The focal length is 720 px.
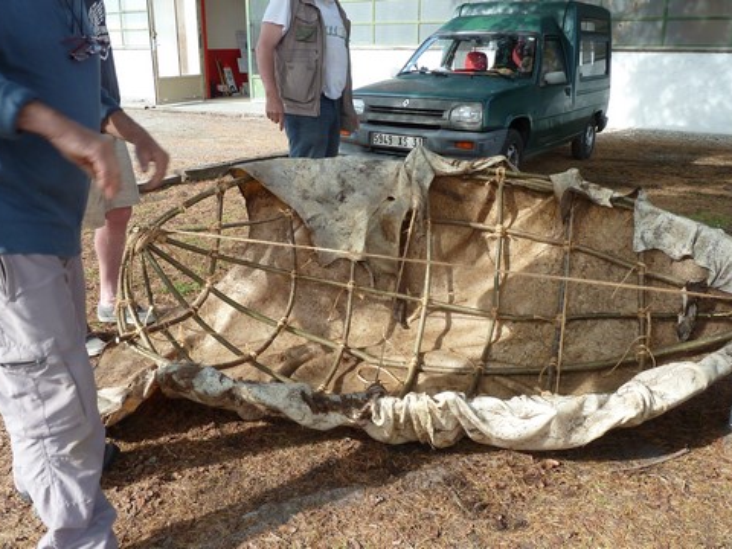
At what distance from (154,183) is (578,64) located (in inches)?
296

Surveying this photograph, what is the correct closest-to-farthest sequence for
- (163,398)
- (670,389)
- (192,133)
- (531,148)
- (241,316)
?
(670,389), (163,398), (241,316), (531,148), (192,133)

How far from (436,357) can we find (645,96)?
10.2m

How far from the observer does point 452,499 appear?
2340 millimetres

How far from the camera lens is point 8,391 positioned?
1744 mm

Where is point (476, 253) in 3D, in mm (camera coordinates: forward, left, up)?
(3620, -555, 103)

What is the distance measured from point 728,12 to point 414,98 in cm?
677

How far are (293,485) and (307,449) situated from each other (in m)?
0.21

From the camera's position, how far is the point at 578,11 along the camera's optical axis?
27.0ft

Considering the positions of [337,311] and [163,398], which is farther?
[337,311]

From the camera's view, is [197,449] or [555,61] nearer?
[197,449]

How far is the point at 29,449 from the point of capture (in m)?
1.80

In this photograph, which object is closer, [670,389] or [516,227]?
[670,389]

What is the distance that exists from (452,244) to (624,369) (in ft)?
3.38

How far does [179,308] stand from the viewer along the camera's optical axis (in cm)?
348

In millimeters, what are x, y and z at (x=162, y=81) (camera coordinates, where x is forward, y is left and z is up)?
(15235, 4367, 4136)

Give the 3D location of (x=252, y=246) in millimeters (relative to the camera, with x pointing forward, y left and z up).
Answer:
(3714, 592, 147)

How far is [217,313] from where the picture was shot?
11.5 ft

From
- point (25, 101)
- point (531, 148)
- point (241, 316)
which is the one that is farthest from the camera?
point (531, 148)

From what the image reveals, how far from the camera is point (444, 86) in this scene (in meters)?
6.99

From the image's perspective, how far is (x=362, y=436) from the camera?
2.68 meters

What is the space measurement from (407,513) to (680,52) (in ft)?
36.5

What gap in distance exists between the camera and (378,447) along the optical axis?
8.58 ft
